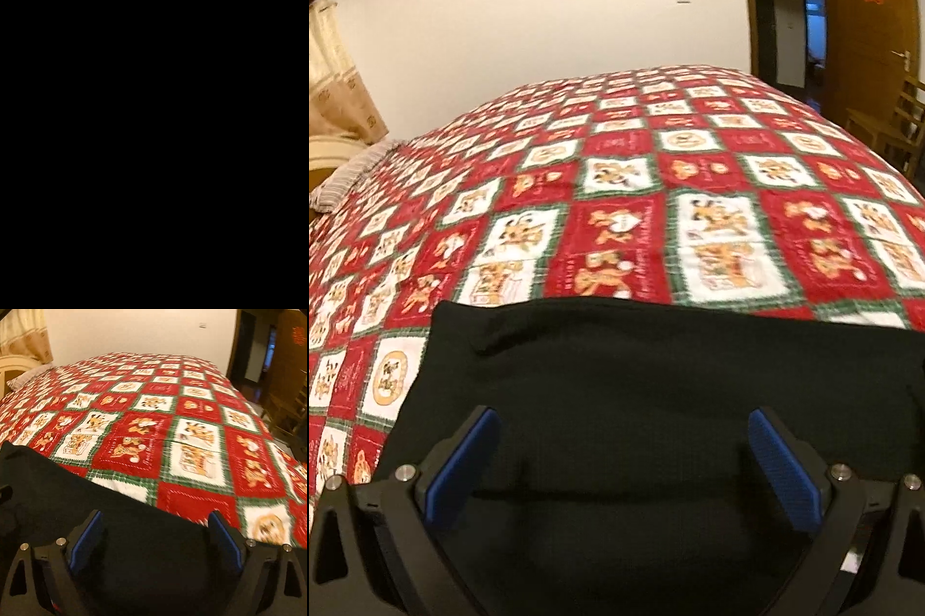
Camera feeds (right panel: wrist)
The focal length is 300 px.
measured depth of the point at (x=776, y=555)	89 mm
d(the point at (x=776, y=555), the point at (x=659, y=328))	145 mm
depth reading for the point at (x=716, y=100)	471 mm
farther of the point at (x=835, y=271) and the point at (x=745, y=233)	The point at (x=745, y=233)
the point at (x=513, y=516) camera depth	125 mm
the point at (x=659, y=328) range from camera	176 mm
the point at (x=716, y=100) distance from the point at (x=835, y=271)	477 mm
